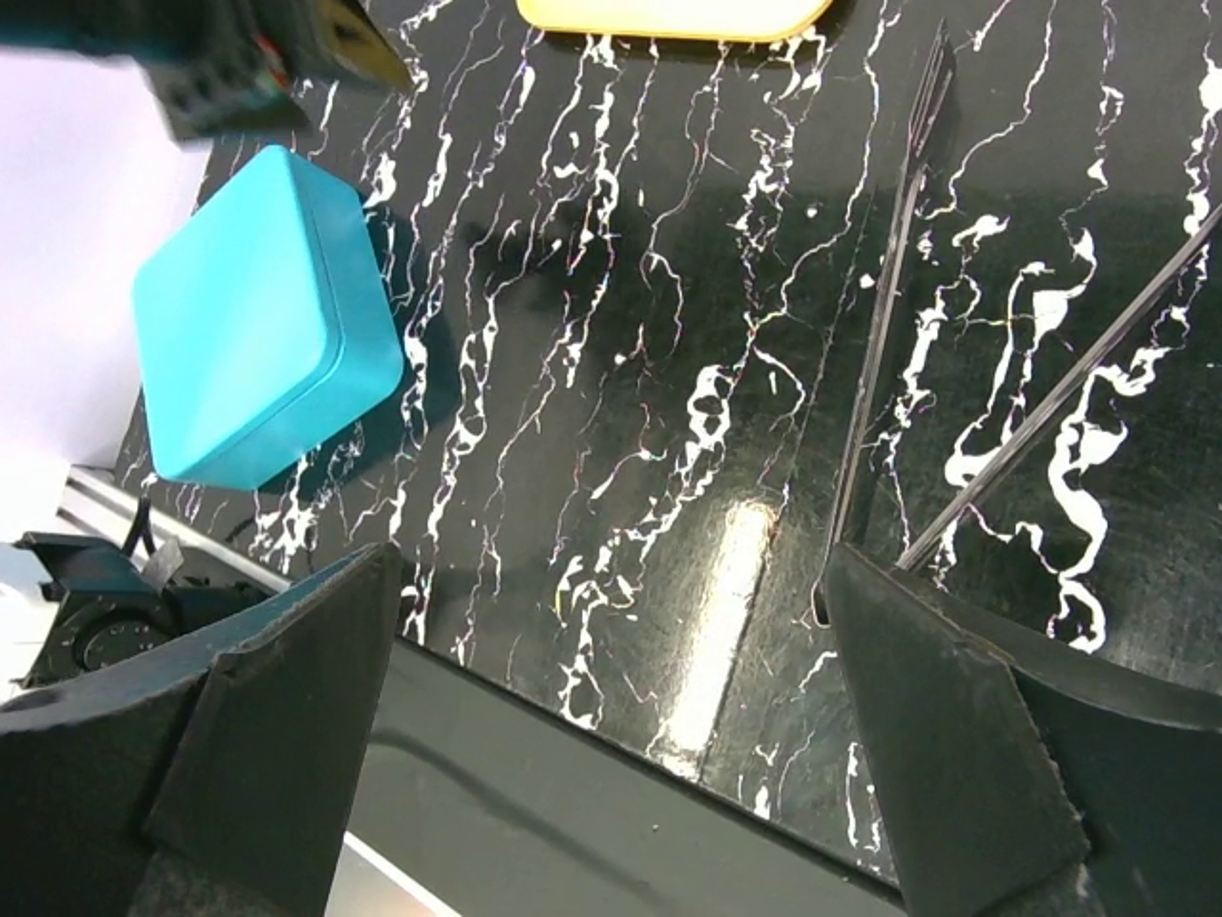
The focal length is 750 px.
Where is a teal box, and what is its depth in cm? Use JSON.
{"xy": [270, 344], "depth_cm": 46.8}
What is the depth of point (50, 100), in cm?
60.6
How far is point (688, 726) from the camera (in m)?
0.368
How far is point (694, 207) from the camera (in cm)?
41.1
